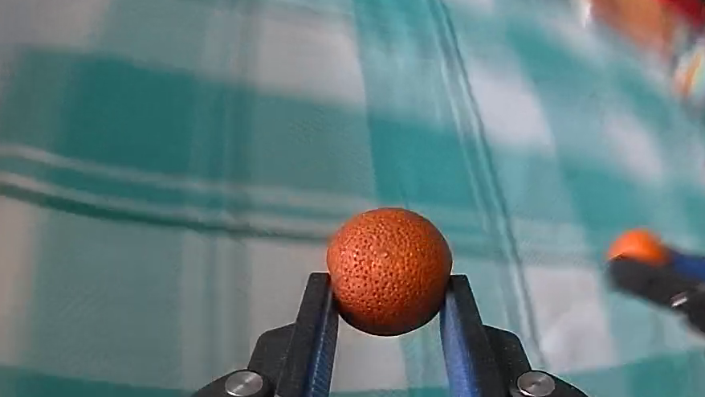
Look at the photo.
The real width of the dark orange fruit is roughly three centimetres.
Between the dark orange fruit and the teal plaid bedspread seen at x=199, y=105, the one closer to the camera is the dark orange fruit.
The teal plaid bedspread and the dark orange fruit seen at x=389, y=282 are nineteen centimetres apart.
